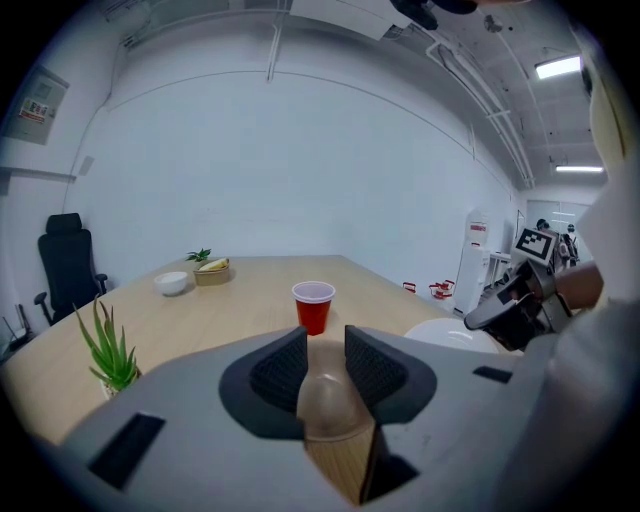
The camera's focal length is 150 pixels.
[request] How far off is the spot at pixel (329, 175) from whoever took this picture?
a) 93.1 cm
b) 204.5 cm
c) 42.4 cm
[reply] a
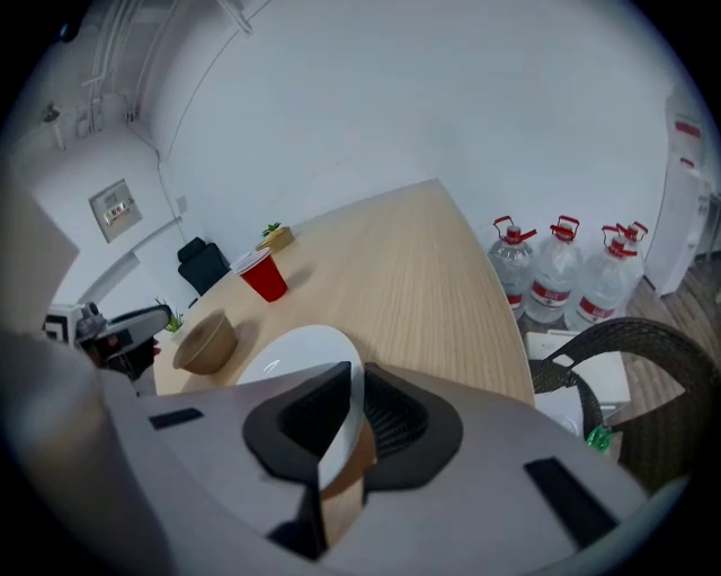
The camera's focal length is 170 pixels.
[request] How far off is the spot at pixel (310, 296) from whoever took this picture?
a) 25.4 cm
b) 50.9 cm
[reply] a
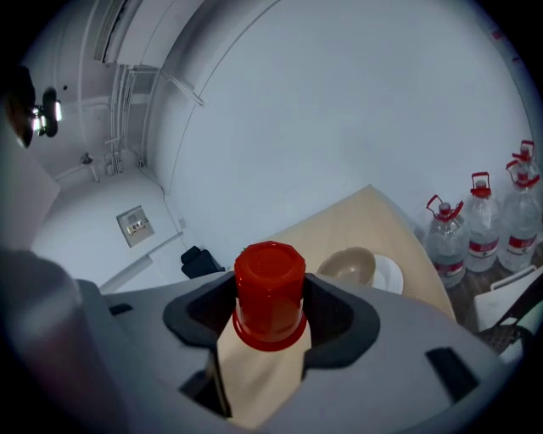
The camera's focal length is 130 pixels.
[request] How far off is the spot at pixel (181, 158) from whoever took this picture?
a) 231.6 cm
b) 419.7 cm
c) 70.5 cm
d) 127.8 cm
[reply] d
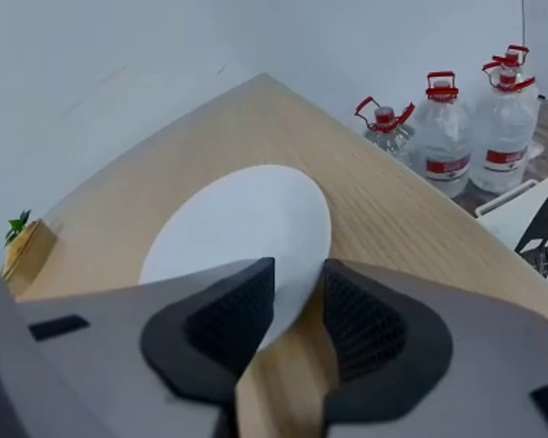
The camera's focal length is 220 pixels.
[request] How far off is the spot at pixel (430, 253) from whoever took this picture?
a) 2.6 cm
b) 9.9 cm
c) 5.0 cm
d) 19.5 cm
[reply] b
